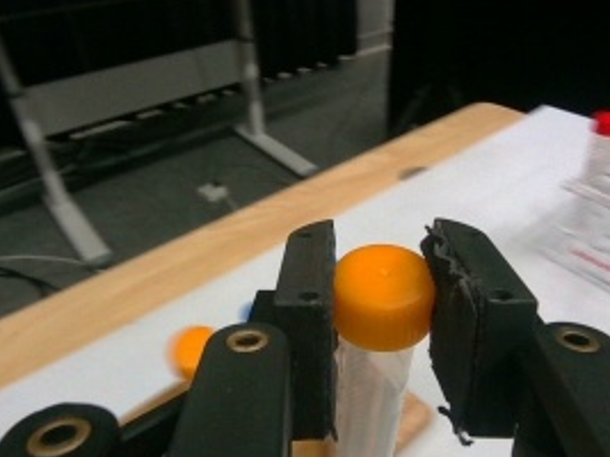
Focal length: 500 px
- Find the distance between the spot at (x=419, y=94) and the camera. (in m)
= 1.623
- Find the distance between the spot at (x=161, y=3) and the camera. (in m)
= 1.924
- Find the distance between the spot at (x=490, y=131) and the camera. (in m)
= 0.663
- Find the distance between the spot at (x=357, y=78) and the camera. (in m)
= 2.536
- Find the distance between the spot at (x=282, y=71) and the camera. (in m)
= 2.486
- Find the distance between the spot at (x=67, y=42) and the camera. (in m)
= 1.784
